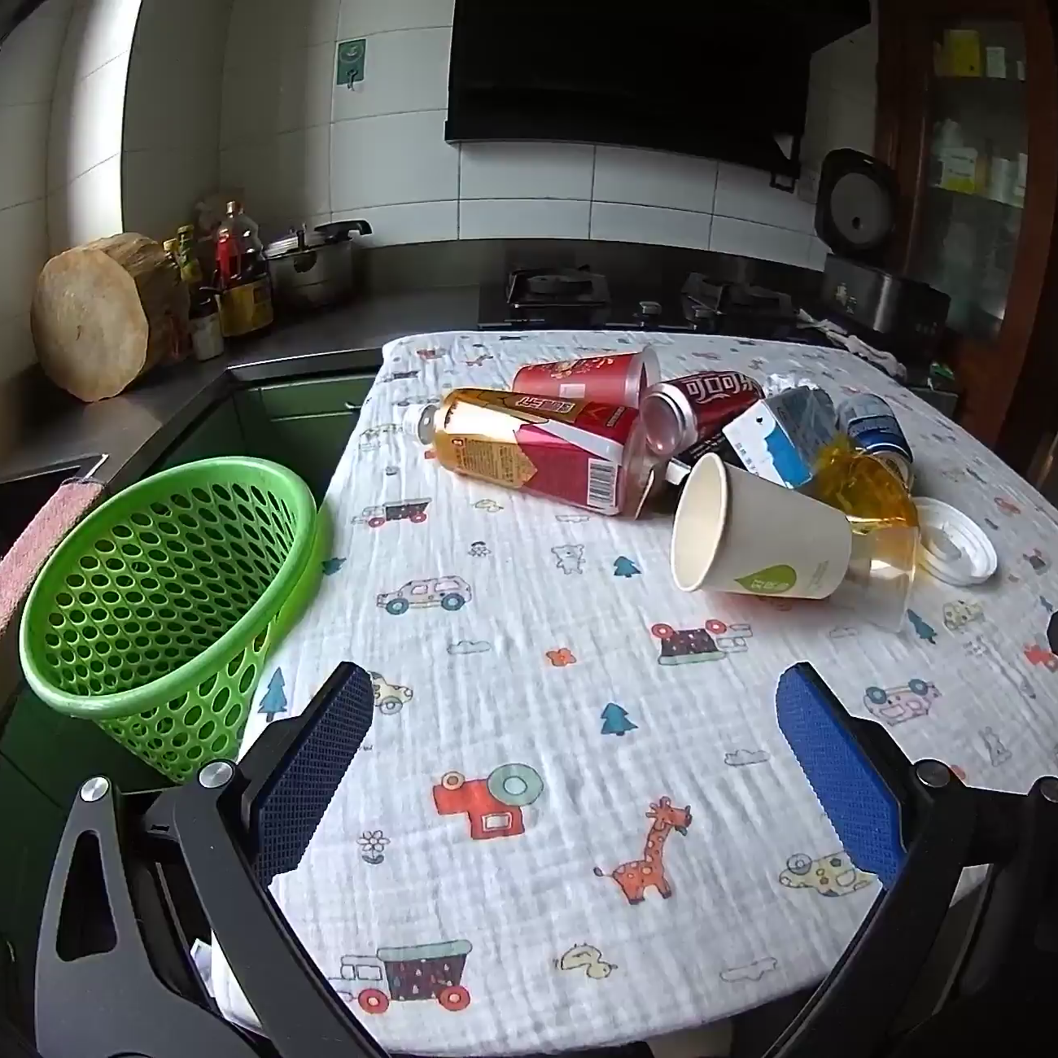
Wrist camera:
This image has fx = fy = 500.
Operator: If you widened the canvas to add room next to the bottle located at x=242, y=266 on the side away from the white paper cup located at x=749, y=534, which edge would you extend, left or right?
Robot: left
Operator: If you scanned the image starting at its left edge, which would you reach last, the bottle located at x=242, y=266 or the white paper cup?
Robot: the white paper cup
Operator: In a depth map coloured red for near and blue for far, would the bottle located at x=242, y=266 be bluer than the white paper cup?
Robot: yes
